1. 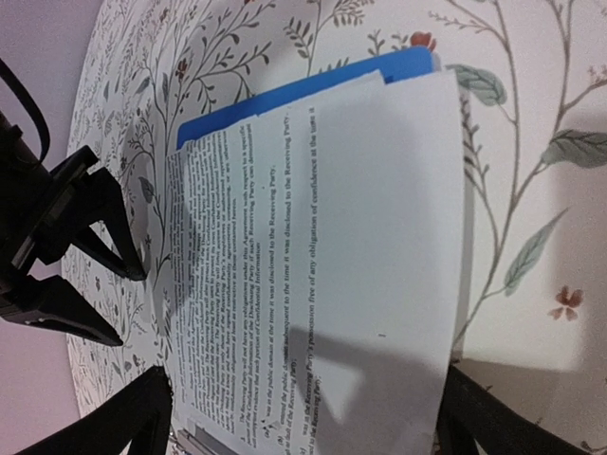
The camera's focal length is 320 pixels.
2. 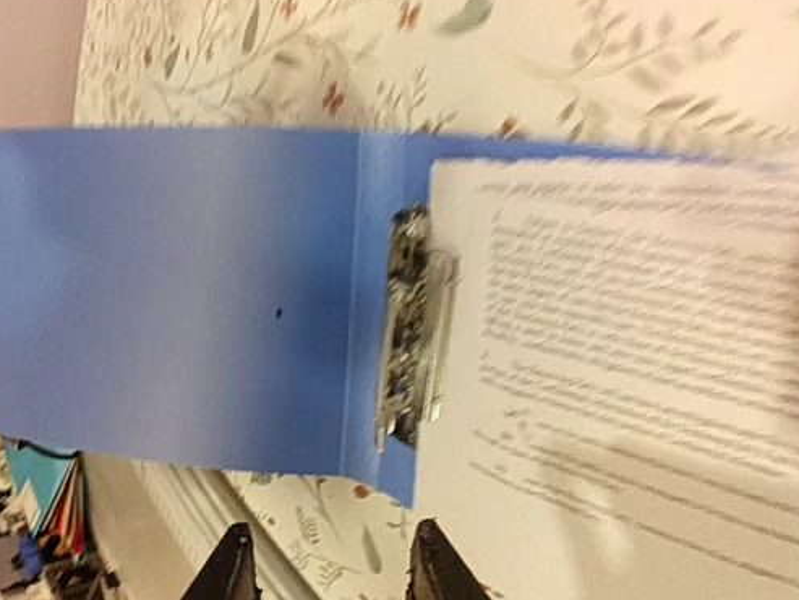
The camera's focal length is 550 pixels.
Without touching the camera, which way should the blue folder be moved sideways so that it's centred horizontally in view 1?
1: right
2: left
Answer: 2
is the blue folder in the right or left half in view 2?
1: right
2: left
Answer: 2
